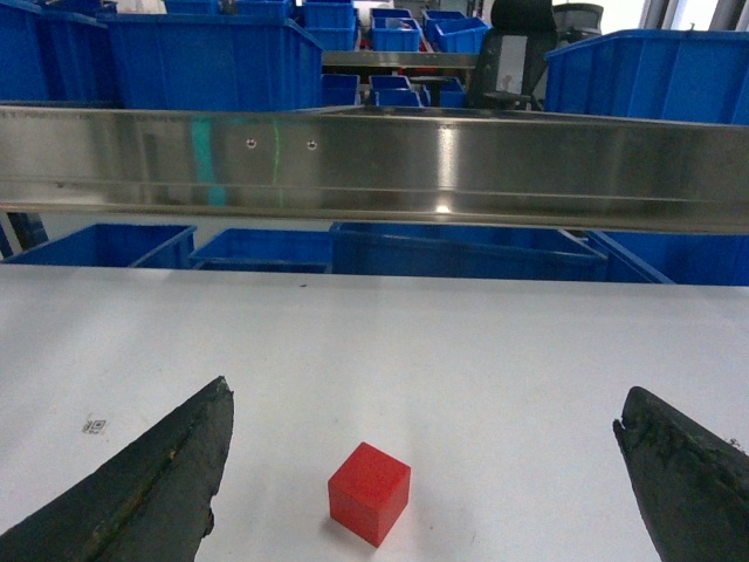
How far does the arm still need to advance before the fingertips are even with the magnetic block seen at column 369, row 494?
A. 6.6 inches
B. 24.2 inches
C. 3.4 inches
D. 12.6 inches

C

Which direction and how far sideways to align the fingertips with the magnetic block seen at column 369, row 494?

Left: 0.7 inches

